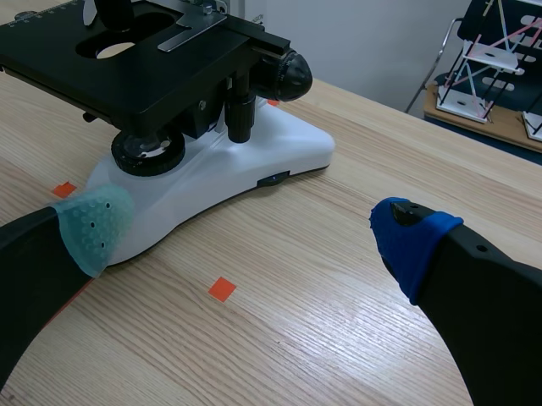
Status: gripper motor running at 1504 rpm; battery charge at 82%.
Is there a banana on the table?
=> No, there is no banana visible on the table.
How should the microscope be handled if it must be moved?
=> It should be lifted with a firm grip and kept upright, without pulling on its stage or knobs.
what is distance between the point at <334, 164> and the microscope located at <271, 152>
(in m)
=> 0.108
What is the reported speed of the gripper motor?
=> 1504 rpm
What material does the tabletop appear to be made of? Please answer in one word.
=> Wood
